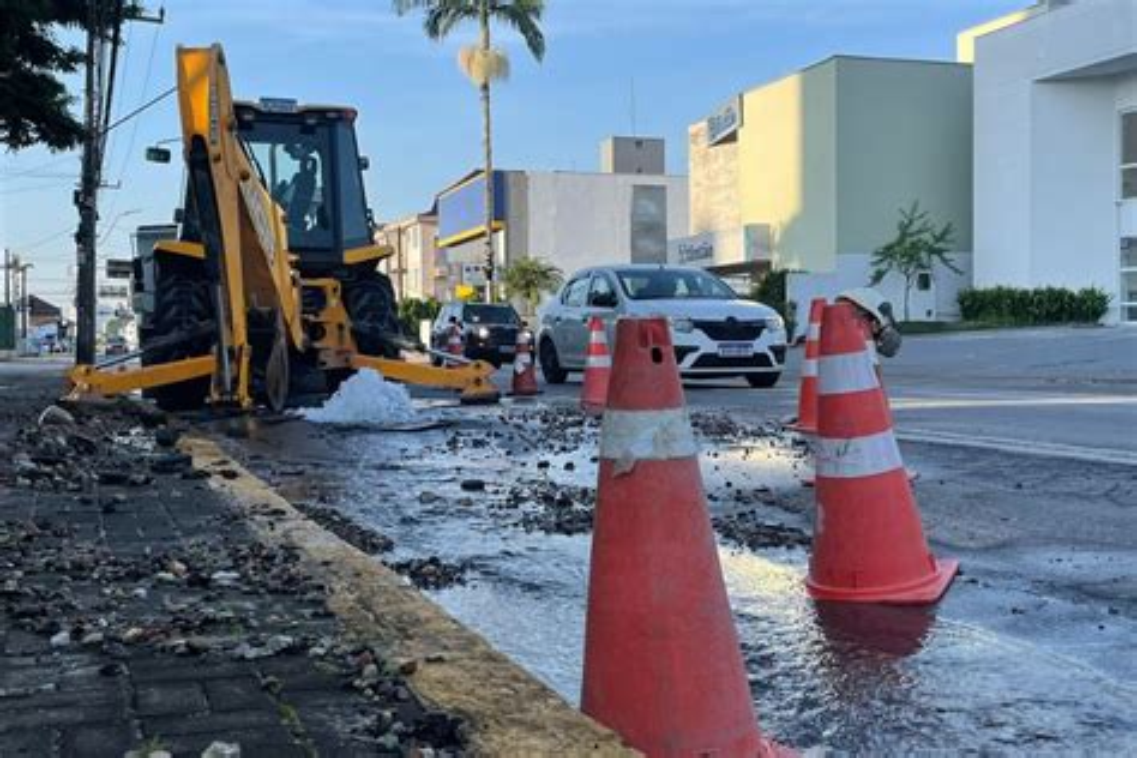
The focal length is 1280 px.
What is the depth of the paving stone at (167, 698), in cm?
305.1
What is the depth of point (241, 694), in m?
3.084
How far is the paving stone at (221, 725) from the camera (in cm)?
286.5
